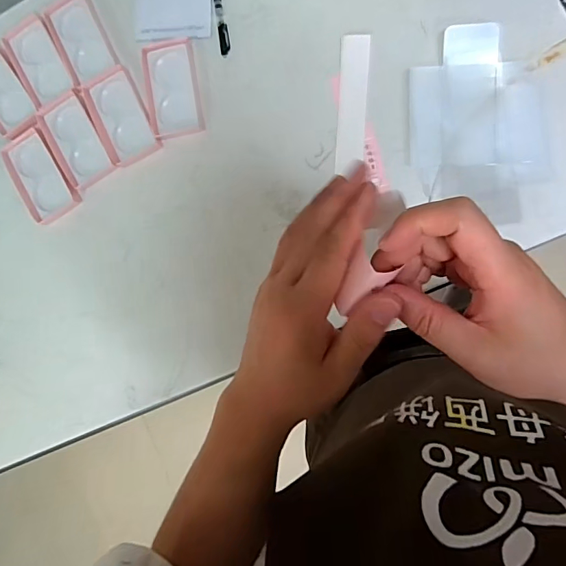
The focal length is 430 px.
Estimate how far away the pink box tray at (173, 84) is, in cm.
67.6
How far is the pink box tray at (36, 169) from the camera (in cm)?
71.4
